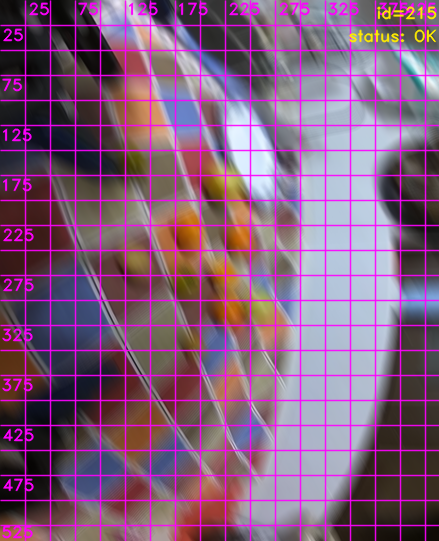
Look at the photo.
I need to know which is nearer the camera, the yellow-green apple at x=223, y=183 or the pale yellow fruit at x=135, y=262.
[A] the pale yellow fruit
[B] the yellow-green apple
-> [A]
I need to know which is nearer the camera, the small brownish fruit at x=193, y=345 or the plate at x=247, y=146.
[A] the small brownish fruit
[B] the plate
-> [A]
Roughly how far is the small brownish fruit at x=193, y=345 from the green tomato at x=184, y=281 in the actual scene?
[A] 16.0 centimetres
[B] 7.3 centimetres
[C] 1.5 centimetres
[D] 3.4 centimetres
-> [B]
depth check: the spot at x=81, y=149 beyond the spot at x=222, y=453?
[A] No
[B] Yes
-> [A]
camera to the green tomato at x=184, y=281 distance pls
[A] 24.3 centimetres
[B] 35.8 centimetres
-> [A]
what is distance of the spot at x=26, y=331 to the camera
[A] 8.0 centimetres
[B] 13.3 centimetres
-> [B]
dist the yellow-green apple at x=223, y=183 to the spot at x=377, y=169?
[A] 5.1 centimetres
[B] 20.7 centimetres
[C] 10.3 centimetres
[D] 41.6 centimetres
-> [D]
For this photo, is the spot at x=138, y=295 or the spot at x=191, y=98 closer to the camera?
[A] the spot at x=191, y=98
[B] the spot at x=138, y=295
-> [B]
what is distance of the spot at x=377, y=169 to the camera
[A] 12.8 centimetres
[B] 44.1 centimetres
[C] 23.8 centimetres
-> [B]
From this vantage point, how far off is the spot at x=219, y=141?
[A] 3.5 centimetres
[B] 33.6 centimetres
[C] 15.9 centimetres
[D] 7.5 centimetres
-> [B]
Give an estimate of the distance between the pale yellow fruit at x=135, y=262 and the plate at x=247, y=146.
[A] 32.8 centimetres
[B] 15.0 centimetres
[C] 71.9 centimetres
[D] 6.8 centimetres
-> [A]
